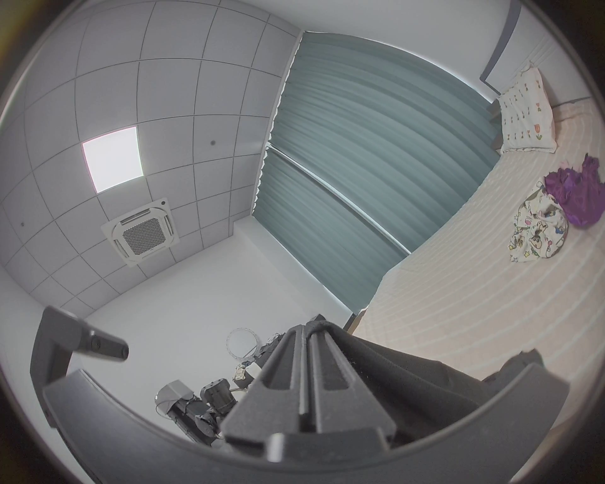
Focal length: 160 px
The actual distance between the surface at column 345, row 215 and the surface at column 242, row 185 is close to 184.1 centimetres.
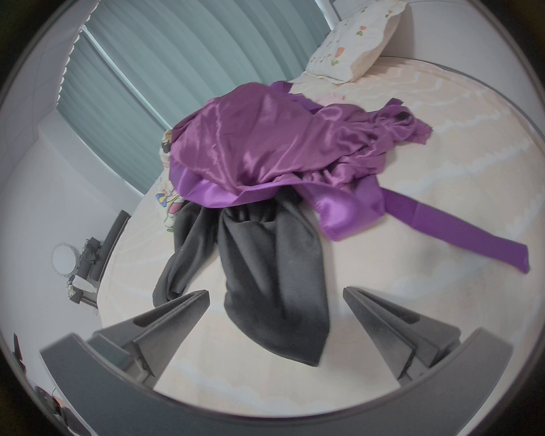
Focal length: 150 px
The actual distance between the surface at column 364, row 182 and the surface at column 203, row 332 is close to 21.3 centimetres.
